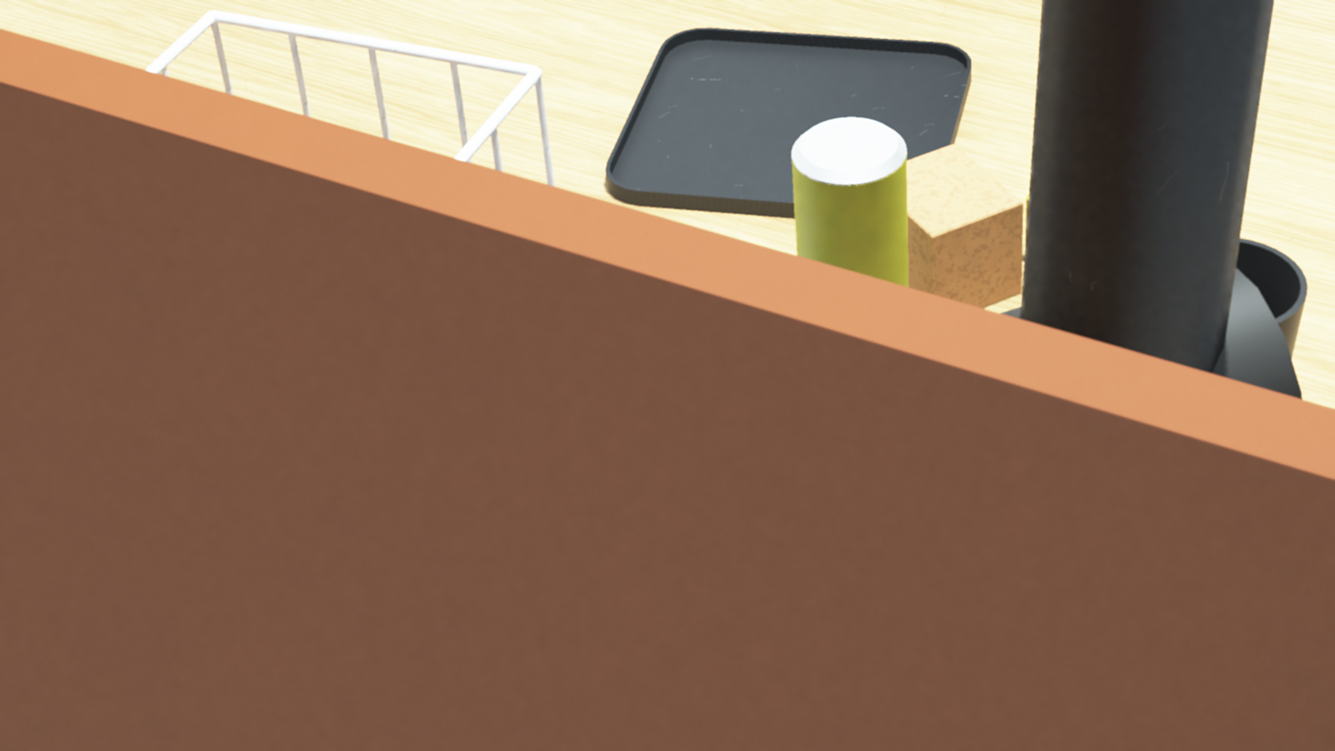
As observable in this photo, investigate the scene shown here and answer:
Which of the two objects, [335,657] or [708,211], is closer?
[335,657]

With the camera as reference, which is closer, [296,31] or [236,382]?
[236,382]

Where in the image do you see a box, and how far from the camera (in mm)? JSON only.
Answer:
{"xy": [962, 230], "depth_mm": 1197}

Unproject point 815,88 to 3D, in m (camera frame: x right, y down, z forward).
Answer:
(0.086, -0.167, 1.404)

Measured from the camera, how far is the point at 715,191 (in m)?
1.329

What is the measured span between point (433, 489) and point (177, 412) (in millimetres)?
86

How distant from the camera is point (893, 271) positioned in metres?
1.141

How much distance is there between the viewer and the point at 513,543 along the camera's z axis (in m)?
0.608

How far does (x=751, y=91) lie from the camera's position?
1.406m

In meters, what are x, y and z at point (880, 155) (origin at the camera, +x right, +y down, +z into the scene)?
(0.098, -0.101, 1.110)

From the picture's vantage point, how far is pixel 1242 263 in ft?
3.534

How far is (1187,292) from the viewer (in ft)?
2.791

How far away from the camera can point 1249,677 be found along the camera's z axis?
1.640 feet

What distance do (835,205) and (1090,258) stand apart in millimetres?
277

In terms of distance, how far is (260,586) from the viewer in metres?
0.684

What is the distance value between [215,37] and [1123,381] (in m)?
0.829

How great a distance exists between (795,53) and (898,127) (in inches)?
4.01
